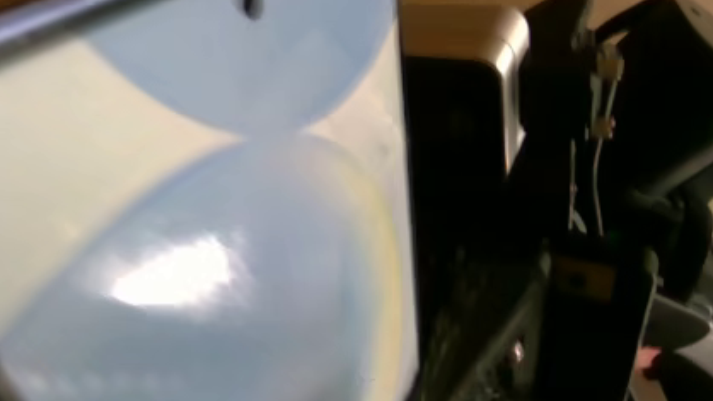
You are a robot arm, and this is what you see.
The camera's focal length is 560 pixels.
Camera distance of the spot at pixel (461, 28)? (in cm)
Somewhere near 13.5 centimetres.
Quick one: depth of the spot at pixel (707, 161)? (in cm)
19.6 centimetres from the camera.
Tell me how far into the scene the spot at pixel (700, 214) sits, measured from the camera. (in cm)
22.3 centimetres or so.
